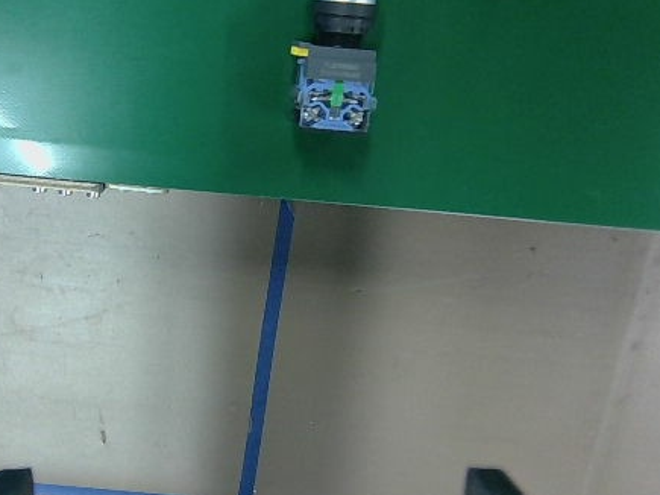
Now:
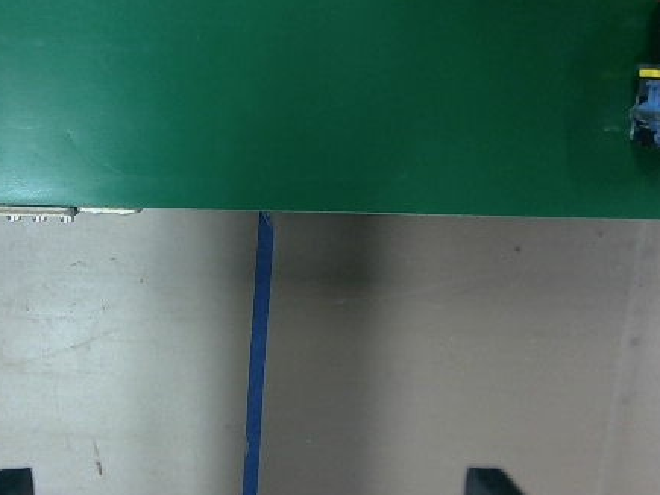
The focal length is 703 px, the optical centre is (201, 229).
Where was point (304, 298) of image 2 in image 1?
[318, 284]
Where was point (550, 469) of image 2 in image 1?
[542, 463]
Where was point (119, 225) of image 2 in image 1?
[140, 201]
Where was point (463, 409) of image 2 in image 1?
[464, 400]
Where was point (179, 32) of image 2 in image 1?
[222, 12]
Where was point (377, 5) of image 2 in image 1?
out of view
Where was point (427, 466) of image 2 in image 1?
[424, 453]
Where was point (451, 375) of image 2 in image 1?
[456, 368]
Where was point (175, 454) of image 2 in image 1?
[179, 428]
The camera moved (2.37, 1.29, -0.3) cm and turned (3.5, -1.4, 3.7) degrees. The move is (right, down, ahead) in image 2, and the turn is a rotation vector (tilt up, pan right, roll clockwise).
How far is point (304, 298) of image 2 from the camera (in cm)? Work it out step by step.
In image 1: (318, 284)
Lens distortion: small
Corrected for the turn = (318, 284) rotated by (-3.5, 1.4, -3.7) degrees = (341, 319)
Parallax in x = 341 - 304 = 37 px
Pixels from centre = 341 - 201 = 140 px
Depth = (focal length × move right - pixels from centre × move ahead) / parallax = (703 × 2.37 - 140 × (-0.3)) / 37 = (1666.11 - (-42)) / 37 = 1708.11 / 37 = 46.2 cm
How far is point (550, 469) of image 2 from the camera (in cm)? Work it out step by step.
In image 1: (542, 463)
Lens distortion: small
Corrected for the turn = (542, 463) rotated by (-3.5, 1.4, -3.7) degrees = (588, 491)
Parallax in x = 588 - 550 = 38 px
Pixels from centre = 588 - 201 = 387 px
Depth = (focal length × move right - pixels from centre × move ahead) / parallax = (703 × 2.37 - 387 × (-0.3)) / 38 = (1666.11 - (-116.1)) / 38 = 1782.21 / 38 = 46.9 cm
